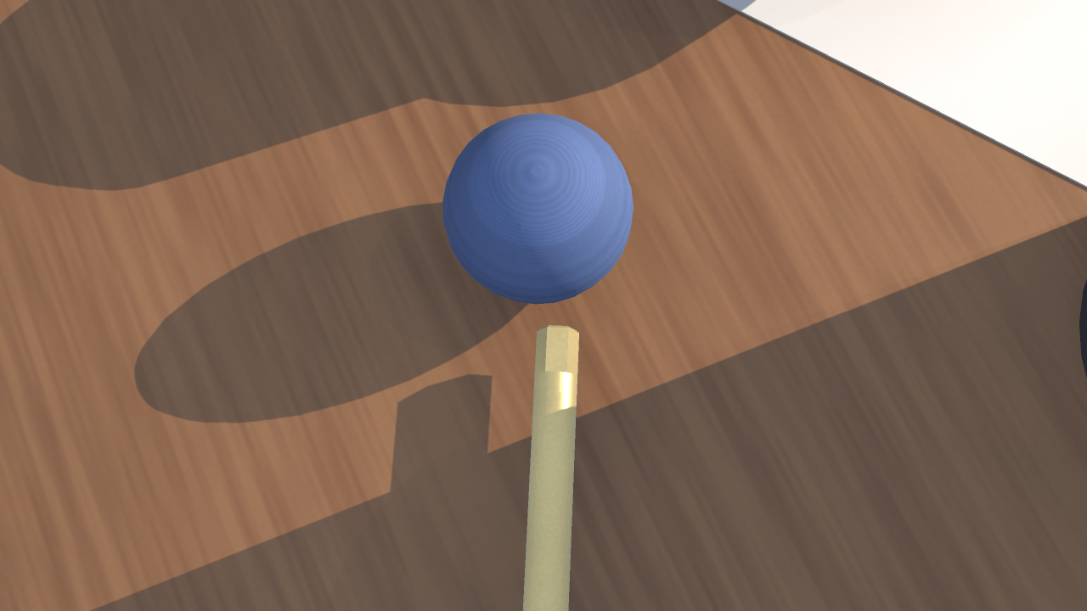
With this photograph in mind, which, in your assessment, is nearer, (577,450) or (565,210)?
(565,210)

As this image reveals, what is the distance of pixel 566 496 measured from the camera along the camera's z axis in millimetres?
226

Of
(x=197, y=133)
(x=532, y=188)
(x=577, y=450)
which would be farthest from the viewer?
(x=197, y=133)

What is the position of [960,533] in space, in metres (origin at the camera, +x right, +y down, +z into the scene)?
(0.087, 0.048, 0.238)

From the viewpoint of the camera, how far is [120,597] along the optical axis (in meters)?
0.236

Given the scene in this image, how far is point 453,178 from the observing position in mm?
229

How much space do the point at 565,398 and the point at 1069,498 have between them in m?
0.109

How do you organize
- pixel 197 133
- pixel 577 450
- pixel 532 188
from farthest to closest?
pixel 197 133 → pixel 577 450 → pixel 532 188

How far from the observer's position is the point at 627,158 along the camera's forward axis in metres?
0.263

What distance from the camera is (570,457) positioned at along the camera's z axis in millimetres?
228

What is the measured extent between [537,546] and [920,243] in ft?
0.364

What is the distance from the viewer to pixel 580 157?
222 mm

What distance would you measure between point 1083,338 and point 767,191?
0.247ft

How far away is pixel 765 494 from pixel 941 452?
39mm

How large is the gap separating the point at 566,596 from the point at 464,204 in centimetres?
8.0

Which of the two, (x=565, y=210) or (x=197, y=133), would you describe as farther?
(x=197, y=133)

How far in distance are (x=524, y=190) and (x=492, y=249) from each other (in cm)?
1.3

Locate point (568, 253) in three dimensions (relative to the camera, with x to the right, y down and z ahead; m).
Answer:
(0.005, -0.010, 0.222)

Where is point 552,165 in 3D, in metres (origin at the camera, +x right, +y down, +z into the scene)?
(0.002, -0.027, 0.220)

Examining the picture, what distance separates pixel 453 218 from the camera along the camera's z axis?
0.748 feet

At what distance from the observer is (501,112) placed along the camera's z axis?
266 mm

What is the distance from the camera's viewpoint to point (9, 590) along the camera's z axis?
237 millimetres
